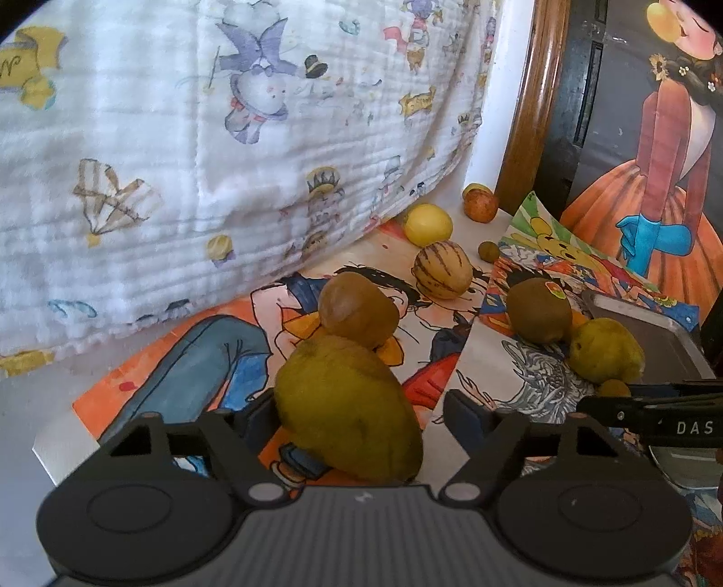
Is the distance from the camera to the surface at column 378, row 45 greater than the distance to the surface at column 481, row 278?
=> no
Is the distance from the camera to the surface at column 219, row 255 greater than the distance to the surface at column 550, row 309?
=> no
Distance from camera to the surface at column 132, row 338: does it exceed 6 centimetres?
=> yes
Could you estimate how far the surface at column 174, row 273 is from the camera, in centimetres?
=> 13.6 centimetres
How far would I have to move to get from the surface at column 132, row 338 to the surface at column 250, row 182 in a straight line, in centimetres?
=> 10.4 centimetres
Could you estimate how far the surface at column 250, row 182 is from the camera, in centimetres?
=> 14.8 centimetres
